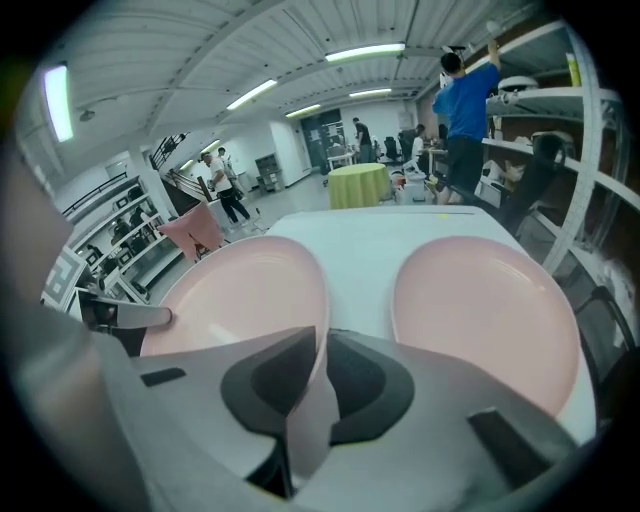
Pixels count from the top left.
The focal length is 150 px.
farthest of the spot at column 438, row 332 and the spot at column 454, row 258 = the spot at column 454, row 258
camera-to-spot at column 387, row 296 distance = 0.6 ft
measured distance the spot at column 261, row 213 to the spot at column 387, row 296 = 12.1 ft
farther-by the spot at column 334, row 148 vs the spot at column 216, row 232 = 5.1 ft
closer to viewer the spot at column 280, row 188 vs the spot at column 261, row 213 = the spot at column 261, row 213
